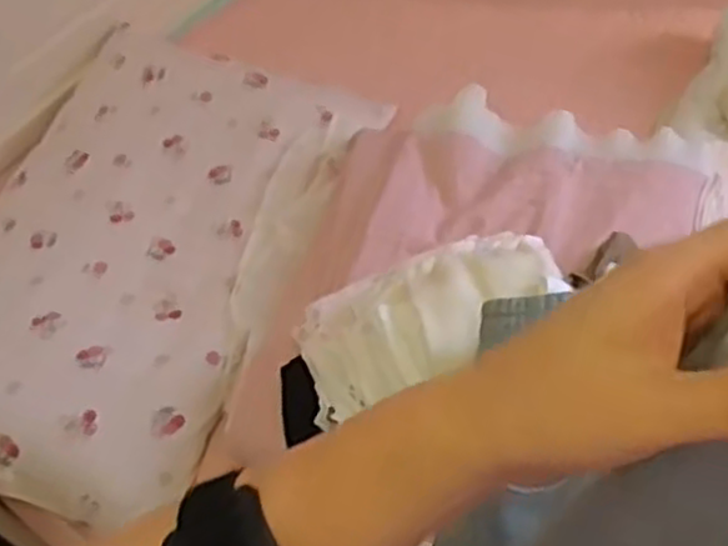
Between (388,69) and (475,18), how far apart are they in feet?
0.562

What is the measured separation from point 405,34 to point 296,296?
0.545 meters

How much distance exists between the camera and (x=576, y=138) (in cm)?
104.1

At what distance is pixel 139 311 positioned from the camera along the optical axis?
3.435ft

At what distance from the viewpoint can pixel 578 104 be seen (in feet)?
4.059

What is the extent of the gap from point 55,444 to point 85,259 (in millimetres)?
235

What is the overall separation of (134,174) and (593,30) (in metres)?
0.714

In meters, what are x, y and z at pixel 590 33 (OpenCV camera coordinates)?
(0.350, -0.369, 1.312)

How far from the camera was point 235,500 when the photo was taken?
0.922ft

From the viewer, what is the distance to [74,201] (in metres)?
1.138

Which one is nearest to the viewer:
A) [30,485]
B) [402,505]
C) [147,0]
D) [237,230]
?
[402,505]

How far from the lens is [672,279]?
0.809ft

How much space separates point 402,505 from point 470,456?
27mm

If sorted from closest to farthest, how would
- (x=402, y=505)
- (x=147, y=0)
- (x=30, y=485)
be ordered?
(x=402, y=505) → (x=30, y=485) → (x=147, y=0)

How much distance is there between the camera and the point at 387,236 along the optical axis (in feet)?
3.237

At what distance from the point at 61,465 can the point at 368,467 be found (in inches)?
30.37

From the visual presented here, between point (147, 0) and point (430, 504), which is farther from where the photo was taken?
point (147, 0)

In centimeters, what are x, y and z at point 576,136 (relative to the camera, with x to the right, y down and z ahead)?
(26.0, -16.6, 104.0)

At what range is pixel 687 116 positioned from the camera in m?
1.182

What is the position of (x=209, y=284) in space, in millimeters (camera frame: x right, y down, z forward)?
(-185, 13, 1070)

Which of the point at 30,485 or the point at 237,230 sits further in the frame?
the point at 237,230

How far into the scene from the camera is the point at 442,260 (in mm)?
870
